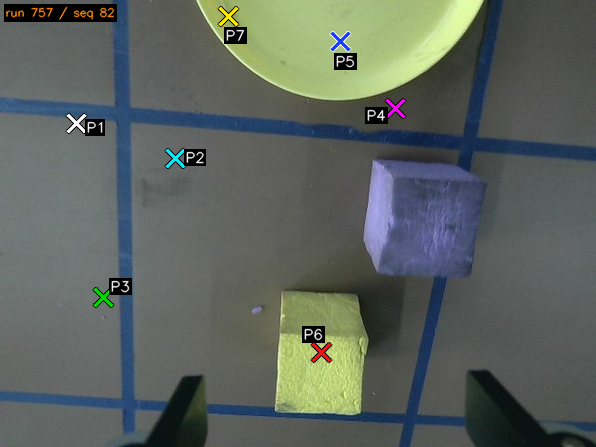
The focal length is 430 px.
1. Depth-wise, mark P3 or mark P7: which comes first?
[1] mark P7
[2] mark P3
1
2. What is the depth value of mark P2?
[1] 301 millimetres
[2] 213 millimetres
1
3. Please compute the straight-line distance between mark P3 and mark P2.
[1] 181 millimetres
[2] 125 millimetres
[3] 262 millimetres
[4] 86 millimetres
2
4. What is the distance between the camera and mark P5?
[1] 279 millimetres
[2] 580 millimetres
1
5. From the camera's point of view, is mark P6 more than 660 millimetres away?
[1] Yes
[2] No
2
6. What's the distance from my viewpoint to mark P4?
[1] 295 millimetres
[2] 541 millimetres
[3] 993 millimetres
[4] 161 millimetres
1
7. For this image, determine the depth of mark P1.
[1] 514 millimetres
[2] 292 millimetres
2
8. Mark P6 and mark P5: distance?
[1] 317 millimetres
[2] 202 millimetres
2
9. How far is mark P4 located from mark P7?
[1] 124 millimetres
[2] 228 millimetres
1
